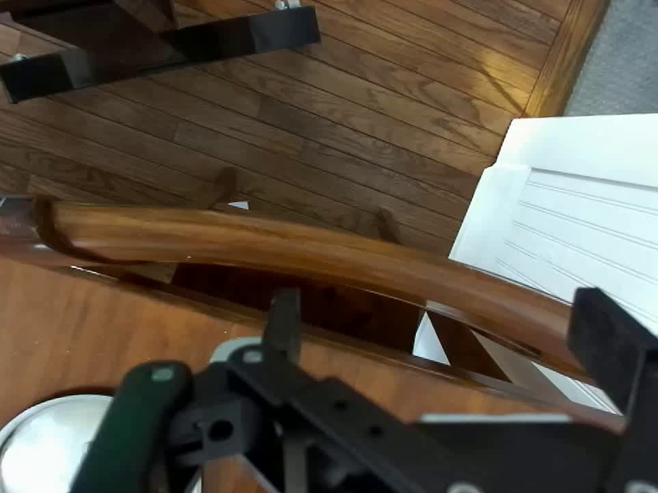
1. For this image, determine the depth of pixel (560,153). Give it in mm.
~845 millimeters
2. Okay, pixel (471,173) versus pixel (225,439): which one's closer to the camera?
Pixel (225,439)
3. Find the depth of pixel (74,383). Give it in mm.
~457 millimeters
